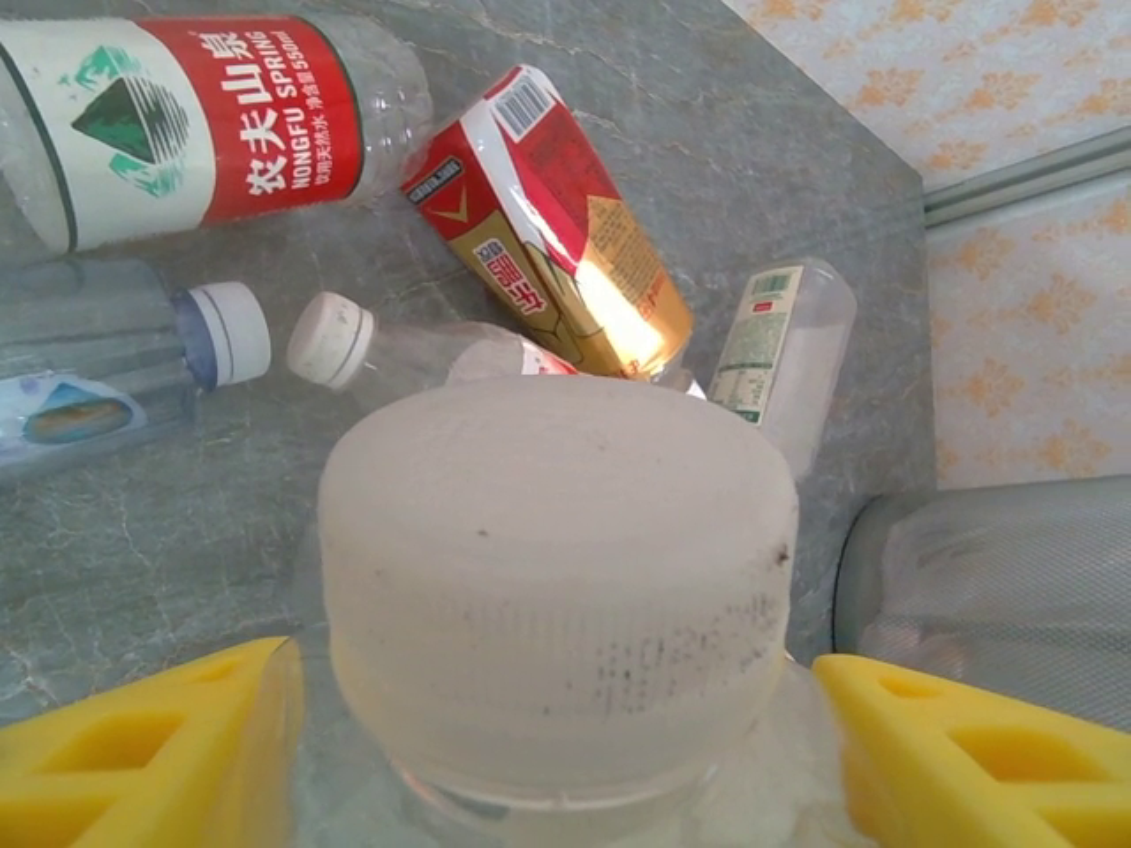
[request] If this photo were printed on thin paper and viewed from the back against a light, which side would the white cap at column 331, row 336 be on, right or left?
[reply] Right
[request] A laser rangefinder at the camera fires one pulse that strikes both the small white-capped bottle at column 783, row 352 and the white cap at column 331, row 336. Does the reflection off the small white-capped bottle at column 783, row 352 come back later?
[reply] Yes
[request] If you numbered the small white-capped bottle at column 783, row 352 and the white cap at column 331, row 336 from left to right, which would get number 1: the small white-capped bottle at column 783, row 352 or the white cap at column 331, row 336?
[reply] The white cap
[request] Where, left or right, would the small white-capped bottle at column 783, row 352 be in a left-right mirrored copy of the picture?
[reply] Left
